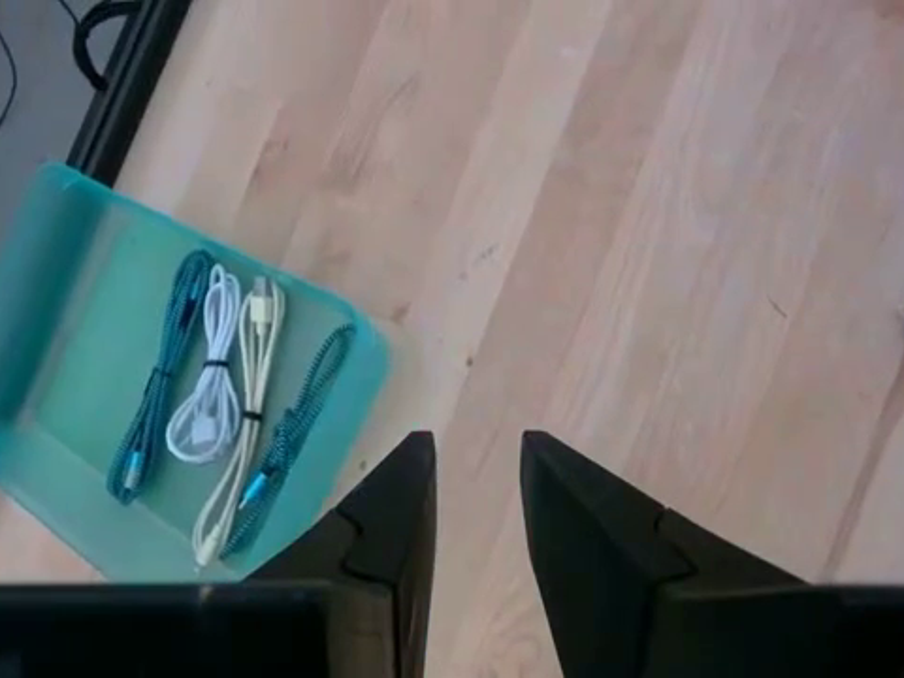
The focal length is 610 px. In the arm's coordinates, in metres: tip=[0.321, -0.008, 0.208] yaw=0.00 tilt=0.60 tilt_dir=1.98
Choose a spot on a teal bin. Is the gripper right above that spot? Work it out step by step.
Teal bin: pixel (42, 377)
Where the gripper would land: (552, 460)
Offset right in the picture ≈ -0.361 m
Offset up in the picture ≈ 0.062 m
Picture right, in the arm's axes = (cos(yaw), sin(yaw)) = (cos(0.00), sin(0.00)) = (1.000, 0.000)
Picture up, in the arm's axes = (-sin(yaw), cos(yaw)) = (0.000, 1.000)
Move = offset right × picture right + offset up × picture up = -0.361 × (1.000, 0.000) + 0.062 × (0.000, 1.000) = (-0.361, 0.062) m
Target = tip + move = (0.321, -0.008) + (-0.361, 0.062) = (-0.040, 0.054) m
Length of the move = √((-0.361)² + 0.062²) = 0.366 m
Lined up (within 0.02 m)? 0.366 ≥ 0.02, so no
